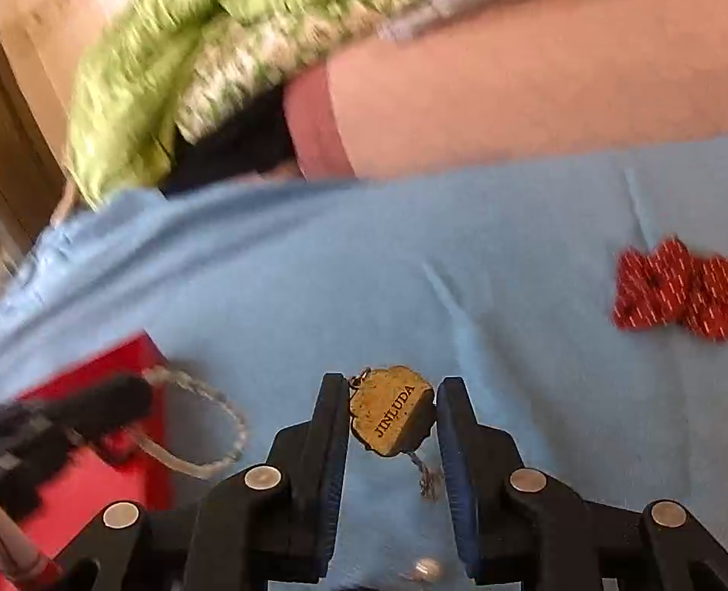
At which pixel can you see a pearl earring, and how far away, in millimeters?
[425, 570], 202 millimeters

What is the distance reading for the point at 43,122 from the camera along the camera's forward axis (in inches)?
40.19

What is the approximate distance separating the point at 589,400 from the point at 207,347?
321 millimetres

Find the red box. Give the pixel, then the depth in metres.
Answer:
[122,474], 0.312 metres

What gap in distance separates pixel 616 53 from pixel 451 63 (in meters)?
0.20

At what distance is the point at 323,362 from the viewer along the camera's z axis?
1.155 feet

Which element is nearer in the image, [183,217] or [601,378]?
[601,378]

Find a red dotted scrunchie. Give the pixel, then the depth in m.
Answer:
(677, 292), 0.240 m

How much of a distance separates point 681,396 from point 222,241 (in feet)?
1.66

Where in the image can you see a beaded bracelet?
(202, 424)

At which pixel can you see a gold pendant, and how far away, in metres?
[393, 411], 0.118 metres

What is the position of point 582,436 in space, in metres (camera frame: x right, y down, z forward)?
(0.120, 0.080, 0.233)

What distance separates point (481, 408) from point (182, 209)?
0.51 metres

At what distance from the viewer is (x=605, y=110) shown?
0.46m

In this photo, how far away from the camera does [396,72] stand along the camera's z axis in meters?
0.53

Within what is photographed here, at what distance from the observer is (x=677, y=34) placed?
1.271 ft

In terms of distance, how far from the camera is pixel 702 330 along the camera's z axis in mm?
233

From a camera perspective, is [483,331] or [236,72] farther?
[236,72]

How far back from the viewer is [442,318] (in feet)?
1.14

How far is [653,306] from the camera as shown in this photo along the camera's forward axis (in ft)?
0.81

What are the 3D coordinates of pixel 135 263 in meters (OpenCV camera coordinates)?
(-0.307, -0.039, 0.577)

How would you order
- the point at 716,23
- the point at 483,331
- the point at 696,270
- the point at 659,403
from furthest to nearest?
the point at 716,23 → the point at 483,331 → the point at 696,270 → the point at 659,403

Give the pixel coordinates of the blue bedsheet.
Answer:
(474, 230)
